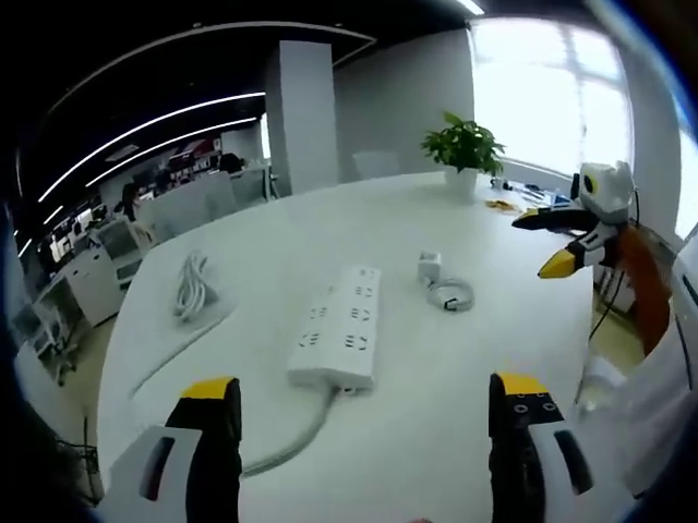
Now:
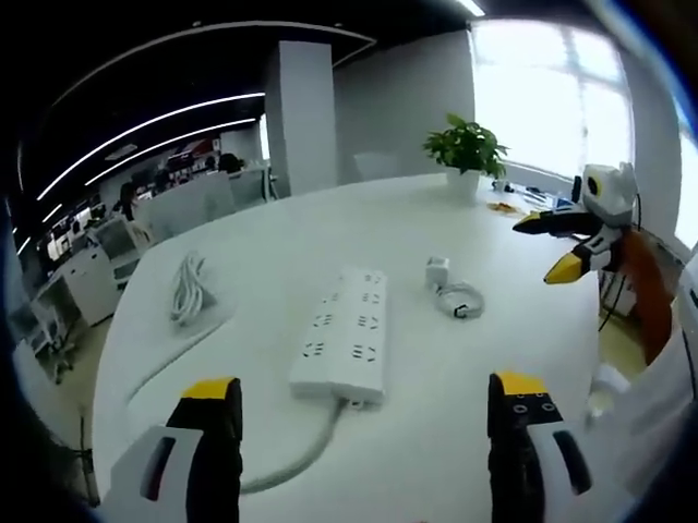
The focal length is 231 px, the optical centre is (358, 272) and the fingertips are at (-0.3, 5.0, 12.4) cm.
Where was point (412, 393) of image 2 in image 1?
[402, 381]
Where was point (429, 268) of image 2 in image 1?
[421, 263]
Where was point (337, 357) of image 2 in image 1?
[331, 347]
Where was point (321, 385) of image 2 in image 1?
[315, 372]
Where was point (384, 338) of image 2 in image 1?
[375, 329]
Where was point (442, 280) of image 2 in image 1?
[434, 275]
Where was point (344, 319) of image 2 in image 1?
[338, 311]
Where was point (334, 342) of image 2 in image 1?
[328, 333]
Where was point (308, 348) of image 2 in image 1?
[304, 338]
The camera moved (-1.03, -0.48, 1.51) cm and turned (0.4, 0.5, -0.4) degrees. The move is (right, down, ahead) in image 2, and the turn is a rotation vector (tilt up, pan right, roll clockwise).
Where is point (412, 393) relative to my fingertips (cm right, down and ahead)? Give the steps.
In image 1: (402, 381)
Lens distortion: too large to triangulate
Estimated depth ~ 20.5 cm
Right of the camera ~ 5.4 cm
Down from the camera ~ 12.2 cm
Offset = (right, down, depth) - fingertips = (5.4, 12.2, 20.5) - (-0.3, 5.0, 12.4) = (5.7, 7.2, 8.1) cm
If I closed now, would that point be between the fingertips? no
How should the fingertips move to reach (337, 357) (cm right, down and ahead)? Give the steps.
In image 1: (331, 347)
Lens distortion: small
Corrected for the turn = (331, 347) rotated by (-0.4, -0.5, 0.4) degrees = (328, 349)
Shift in x = 328 - 337 = -9 px, too small to triangulate
Estimated depth ~ 21.5 cm
Right of the camera ~ -2.1 cm
Down from the camera ~ 8.4 cm
Offset = (right, down, depth) - fingertips = (-2.1, 8.4, 21.5) - (-0.3, 5.0, 12.4) = (-1.8, 3.4, 9.1) cm
If I closed now, would that point be between the fingertips? no
